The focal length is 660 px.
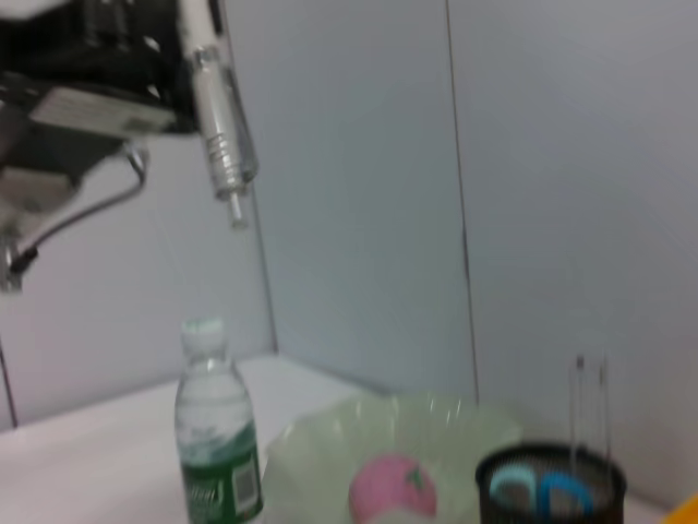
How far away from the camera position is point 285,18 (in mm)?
824

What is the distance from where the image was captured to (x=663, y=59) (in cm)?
46.4

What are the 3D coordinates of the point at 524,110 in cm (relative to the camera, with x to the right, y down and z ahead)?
(14.3, -13.1, 56.7)

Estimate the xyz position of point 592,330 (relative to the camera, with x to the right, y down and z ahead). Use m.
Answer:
(0.193, 0.054, 0.544)

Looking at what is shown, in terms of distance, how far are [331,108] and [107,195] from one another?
0.33m

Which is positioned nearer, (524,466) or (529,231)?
(524,466)

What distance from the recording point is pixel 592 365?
0.55 meters

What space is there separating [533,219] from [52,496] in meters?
0.51

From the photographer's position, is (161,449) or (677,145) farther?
(161,449)

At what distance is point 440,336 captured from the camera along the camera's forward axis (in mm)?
700

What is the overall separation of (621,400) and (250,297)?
1.924ft

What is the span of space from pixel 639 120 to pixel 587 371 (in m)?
0.21

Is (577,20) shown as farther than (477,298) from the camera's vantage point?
No

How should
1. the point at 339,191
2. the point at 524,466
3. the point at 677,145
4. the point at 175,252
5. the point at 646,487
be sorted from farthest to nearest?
the point at 175,252
the point at 339,191
the point at 646,487
the point at 677,145
the point at 524,466

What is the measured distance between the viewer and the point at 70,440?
2.484 ft

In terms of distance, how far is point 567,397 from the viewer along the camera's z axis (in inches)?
22.68

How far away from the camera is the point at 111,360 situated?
894mm

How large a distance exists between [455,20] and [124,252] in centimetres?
53.1

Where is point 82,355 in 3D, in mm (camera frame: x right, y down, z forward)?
(-360, 120, 875)

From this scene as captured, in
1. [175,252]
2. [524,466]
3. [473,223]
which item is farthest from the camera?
[175,252]

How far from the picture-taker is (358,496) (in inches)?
19.35

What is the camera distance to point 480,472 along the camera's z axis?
38.7cm

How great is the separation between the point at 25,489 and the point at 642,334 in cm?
58.2
